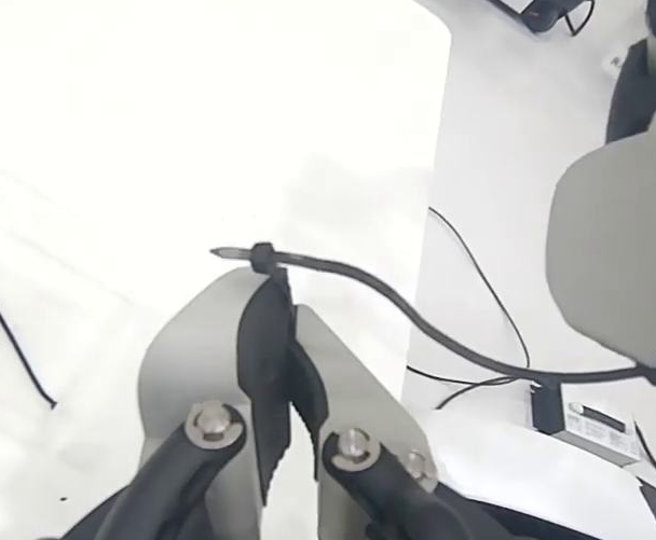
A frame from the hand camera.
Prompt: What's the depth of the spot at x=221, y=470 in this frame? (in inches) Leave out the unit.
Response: 3.2

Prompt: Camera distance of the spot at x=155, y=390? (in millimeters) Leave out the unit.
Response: 96

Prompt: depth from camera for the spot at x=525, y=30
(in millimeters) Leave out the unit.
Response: 2479

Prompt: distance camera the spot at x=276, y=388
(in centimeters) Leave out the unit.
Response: 11.3

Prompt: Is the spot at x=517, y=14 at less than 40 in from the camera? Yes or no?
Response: no

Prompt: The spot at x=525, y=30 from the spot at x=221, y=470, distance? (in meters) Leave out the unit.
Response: 2.802

